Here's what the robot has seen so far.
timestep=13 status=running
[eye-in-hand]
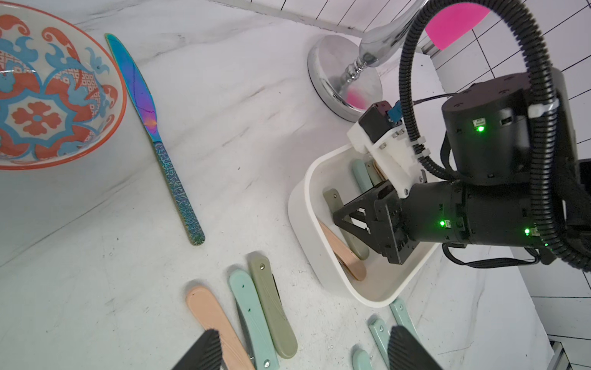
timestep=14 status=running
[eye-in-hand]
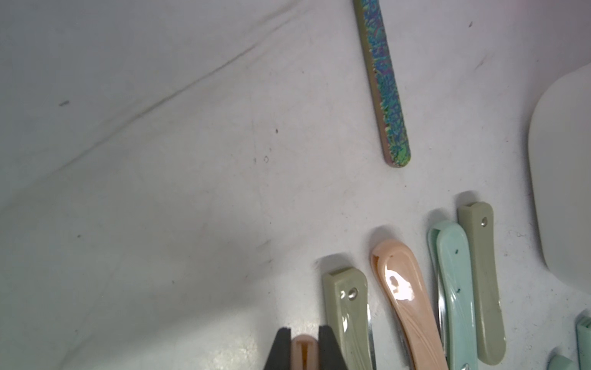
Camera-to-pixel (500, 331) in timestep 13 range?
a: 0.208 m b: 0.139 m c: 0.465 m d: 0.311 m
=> c
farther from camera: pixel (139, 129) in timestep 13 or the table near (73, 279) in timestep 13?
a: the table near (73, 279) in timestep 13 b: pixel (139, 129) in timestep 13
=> b
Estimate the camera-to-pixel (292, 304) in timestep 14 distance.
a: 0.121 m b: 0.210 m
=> a
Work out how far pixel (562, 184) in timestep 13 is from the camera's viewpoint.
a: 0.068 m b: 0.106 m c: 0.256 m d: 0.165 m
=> d
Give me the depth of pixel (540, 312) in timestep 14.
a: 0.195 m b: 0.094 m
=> a
